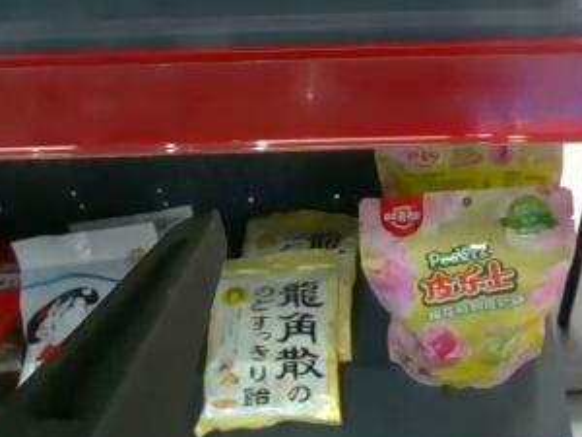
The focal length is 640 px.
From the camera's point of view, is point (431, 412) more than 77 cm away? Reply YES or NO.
NO
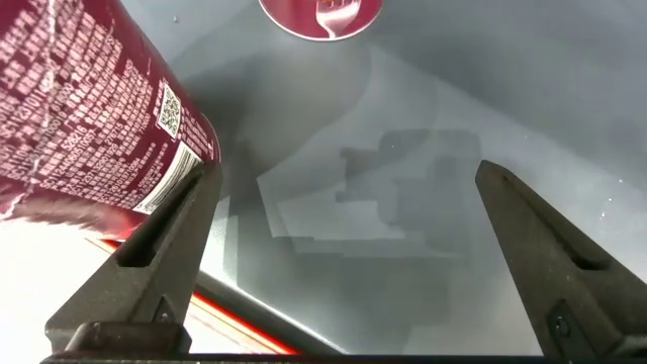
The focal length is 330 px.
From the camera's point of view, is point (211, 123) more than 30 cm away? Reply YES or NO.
NO
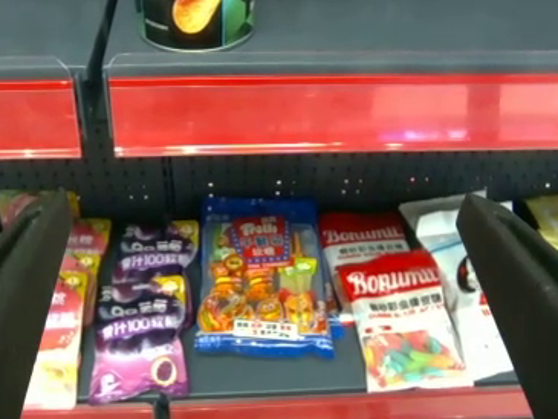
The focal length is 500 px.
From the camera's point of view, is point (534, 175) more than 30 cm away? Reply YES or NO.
YES
